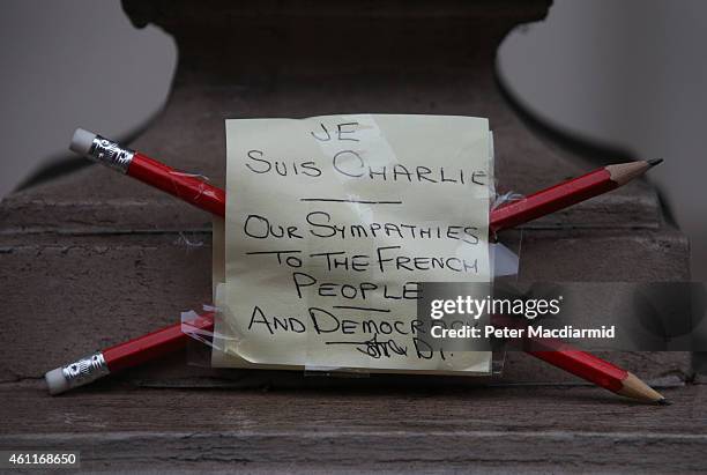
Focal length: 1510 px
> So how far away from us is the handwritten note at <350, 237> in this picture? Use centimetres. Round it. Format: JSON
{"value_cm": 44}
> How much distance lies between the handwritten note at <350, 237> and the metal ferrule at <111, 154>, point to point? Use centimetres. Round it. Format: JSON
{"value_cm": 7}
